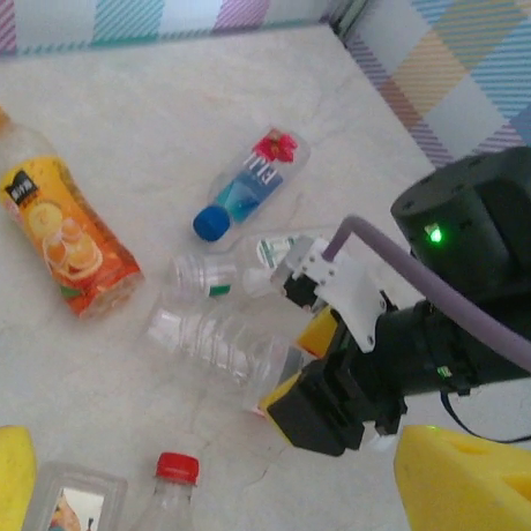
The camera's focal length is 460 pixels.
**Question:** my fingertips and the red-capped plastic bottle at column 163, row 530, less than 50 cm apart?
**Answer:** Yes

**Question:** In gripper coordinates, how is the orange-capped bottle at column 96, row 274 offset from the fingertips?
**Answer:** 8.5 cm left; 7.2 cm down; 23.5 cm forward

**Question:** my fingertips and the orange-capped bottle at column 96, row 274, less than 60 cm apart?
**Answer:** Yes

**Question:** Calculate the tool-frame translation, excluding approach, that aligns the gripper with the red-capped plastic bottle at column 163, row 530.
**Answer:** 3.4 cm left; 22.0 cm down

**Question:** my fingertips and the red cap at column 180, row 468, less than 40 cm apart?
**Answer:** Yes

